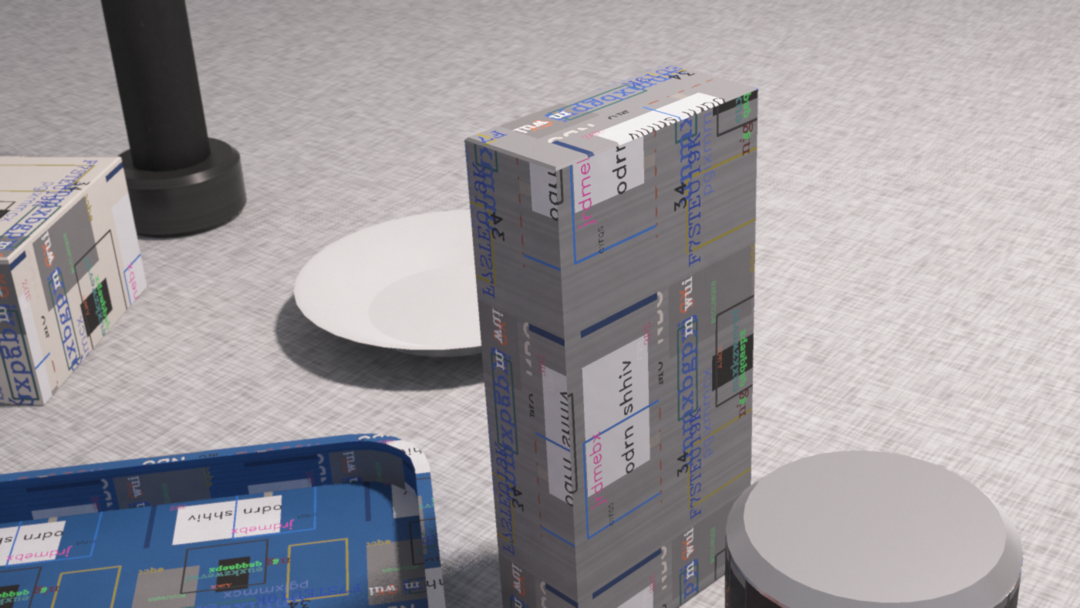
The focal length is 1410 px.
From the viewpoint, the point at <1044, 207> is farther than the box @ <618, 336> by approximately 348 mm.
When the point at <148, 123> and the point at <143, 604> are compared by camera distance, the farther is the point at <148, 123>.
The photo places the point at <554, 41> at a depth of 1087 mm.
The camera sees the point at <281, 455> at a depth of 549 mm.
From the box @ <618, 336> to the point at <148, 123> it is 440 mm.
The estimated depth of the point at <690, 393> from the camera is 452 mm.
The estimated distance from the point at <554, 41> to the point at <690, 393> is 677 mm.
